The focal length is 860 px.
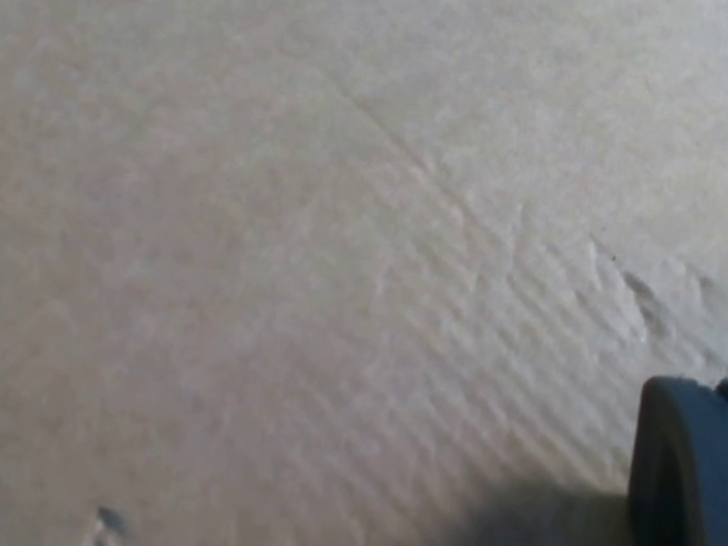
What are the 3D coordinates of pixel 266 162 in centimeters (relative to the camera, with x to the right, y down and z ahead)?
(-1.4, -1.6, 12.6)

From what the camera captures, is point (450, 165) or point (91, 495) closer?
point (91, 495)

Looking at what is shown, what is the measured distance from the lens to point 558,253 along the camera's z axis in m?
0.130

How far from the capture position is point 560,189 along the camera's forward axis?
0.450 feet

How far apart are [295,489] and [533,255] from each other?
2.03 inches

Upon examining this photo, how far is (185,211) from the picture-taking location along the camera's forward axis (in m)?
0.118

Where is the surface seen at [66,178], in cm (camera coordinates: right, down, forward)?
(-4.0, -1.3, 11.7)

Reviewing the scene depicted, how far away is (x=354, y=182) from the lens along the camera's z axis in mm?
128

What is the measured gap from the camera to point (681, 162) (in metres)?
0.148

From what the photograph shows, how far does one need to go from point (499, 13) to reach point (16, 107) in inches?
3.38

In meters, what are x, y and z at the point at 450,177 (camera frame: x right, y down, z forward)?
(0.013, -0.015, 0.133)

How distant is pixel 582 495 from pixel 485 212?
0.044 m

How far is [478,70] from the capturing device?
14.9 cm

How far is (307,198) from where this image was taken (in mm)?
124

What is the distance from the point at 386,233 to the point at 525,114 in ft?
0.126

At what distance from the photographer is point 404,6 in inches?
6.04

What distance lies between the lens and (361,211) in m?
0.125

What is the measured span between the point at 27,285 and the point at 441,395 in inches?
2.09
